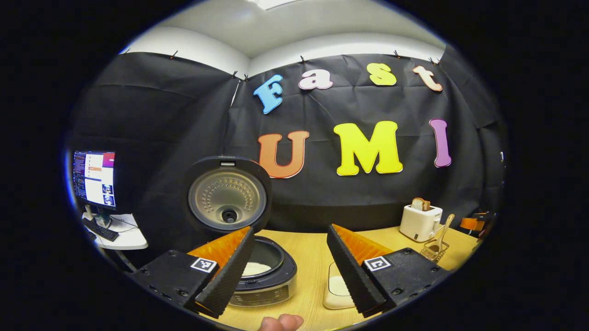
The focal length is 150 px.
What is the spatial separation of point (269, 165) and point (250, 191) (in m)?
0.491

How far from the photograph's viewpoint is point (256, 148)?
2.897ft

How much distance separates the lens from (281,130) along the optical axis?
0.837 metres

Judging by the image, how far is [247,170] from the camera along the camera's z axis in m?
0.307

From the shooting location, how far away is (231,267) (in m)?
0.070

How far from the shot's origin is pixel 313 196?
2.320ft

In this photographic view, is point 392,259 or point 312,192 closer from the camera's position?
point 392,259

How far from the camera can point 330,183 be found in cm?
68.5

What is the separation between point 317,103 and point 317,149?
313 mm

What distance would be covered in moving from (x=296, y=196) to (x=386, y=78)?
955 mm

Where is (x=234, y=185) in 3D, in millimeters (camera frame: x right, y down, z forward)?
(-136, 49, 320)

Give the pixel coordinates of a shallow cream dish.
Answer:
(336,292)

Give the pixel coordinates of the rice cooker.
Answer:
(264,280)

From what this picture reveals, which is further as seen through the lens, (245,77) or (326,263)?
(245,77)

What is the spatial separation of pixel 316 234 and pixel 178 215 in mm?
829

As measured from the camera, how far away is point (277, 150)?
0.824m

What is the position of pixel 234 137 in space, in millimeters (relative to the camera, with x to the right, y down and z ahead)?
(-405, -234, 936)

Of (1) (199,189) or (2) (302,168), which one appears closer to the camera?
(1) (199,189)

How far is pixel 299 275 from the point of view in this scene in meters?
0.336
